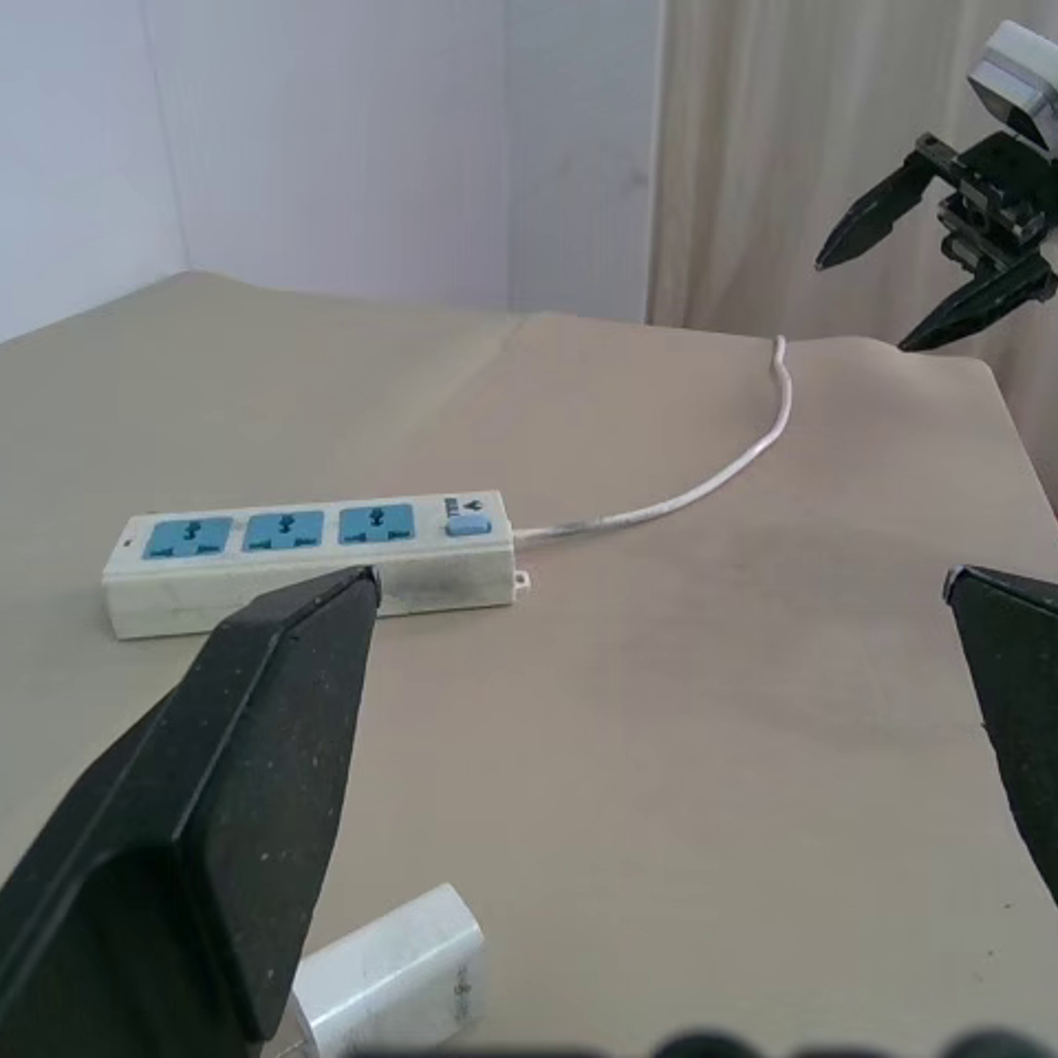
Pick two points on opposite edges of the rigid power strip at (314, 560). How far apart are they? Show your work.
True span ≈ 16.9 cm
Endpoints: (103, 579), (512, 543)
Span in pixels = √((512 − 103)² + (579 − 543)²) = 411 px
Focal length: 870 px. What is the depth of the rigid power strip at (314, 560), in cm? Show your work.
Depth = focal length × true span ÷ span in pixels = 870 × 16.9 ÷ 411 = 35.8 cm
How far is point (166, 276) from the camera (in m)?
0.85
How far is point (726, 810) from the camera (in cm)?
29.1
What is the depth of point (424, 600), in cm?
38.1
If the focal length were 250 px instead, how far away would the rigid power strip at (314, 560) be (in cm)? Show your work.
Depth = focal length × true span ÷ span in pixels = 250 × 16.9 ÷ 411 = 10.3 cm
